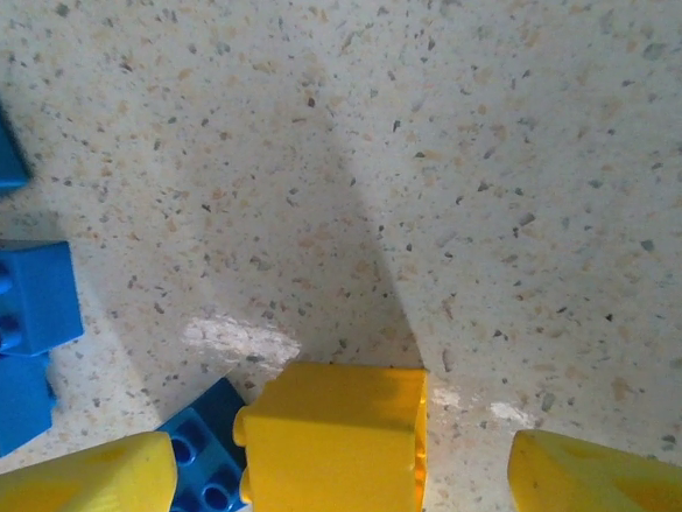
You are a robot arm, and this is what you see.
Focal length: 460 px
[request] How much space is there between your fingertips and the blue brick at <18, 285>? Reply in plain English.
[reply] Approximately 4.1 inches.
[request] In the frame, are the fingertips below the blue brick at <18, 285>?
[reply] Yes.
